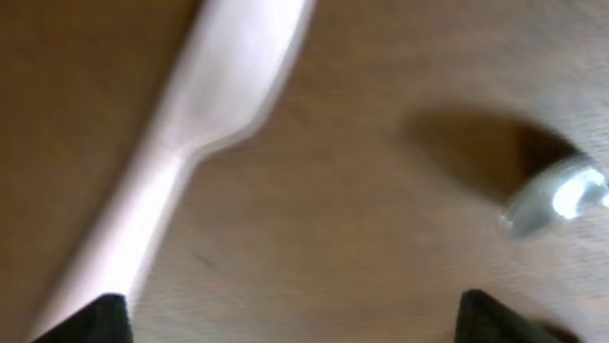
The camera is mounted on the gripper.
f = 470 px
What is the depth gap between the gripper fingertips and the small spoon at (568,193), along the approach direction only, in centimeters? roughly 4.9 cm
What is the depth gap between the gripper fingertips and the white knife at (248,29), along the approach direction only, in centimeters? roughly 4.8 cm
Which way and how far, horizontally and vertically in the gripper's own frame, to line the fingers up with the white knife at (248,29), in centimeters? left: 1.1 cm, up: 4.8 cm
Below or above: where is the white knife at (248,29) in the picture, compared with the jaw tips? above
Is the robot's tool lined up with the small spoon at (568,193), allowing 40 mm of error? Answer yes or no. no
